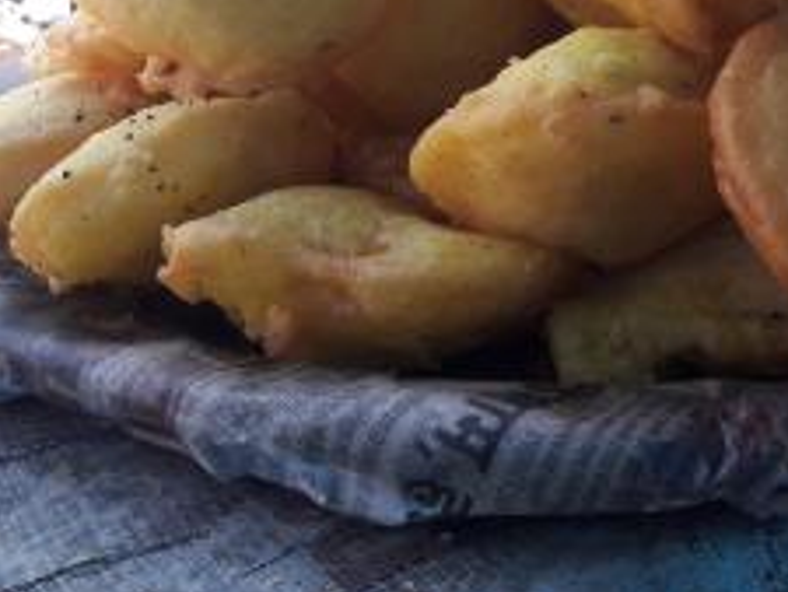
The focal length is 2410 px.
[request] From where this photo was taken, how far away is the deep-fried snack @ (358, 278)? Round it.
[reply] I'd say 42 centimetres.
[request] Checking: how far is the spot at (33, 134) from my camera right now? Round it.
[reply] The depth is 44 centimetres.
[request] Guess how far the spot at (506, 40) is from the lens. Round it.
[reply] The spot at (506, 40) sits about 43 centimetres away.
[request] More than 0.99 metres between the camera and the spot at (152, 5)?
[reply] No.
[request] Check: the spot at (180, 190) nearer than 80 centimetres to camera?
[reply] Yes.
